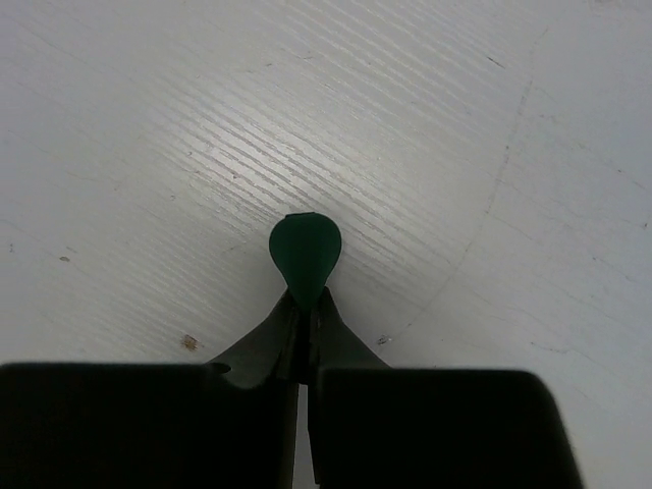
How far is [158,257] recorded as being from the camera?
14.9 centimetres

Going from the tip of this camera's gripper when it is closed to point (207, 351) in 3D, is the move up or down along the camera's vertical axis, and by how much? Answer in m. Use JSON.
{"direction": "down", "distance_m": 0.022}

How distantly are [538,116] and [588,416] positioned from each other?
12.3 centimetres

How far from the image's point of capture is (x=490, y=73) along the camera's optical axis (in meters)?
0.151

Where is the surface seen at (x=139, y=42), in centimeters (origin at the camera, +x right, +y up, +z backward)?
(-6.8, 7.6, -14.4)

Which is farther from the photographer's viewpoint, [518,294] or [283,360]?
[518,294]

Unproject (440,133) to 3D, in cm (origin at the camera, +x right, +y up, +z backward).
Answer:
(4.4, 4.5, -15.2)

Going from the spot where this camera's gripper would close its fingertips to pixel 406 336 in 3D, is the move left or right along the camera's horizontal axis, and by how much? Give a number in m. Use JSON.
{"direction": "right", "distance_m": 0.038}

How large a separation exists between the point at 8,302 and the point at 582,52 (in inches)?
9.36

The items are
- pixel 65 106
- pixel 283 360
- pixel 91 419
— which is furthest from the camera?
pixel 65 106

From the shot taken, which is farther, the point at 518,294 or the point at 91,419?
the point at 518,294

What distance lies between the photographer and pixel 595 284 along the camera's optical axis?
158 millimetres

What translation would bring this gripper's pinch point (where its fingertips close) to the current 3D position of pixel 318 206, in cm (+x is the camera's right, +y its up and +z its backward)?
(0.3, 3.3, -0.1)

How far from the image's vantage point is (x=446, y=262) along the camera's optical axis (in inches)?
6.09

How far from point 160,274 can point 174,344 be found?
1.07 inches

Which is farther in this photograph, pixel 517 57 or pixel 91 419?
pixel 517 57

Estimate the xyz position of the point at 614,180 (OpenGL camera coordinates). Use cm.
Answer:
(11.4, 2.8, -15.6)

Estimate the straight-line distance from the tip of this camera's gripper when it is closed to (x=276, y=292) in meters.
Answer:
0.013

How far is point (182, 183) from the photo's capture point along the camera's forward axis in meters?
0.148

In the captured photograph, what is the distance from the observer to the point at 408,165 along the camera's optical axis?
0.152 metres

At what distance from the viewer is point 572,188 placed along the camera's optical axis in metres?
0.156

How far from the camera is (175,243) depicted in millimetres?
149

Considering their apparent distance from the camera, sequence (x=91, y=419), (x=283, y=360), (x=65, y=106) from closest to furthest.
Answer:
(x=91, y=419)
(x=283, y=360)
(x=65, y=106)

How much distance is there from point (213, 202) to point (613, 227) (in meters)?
0.157

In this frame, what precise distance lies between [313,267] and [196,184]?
0.054 meters

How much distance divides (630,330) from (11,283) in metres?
0.242

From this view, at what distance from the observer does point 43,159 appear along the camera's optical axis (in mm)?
145
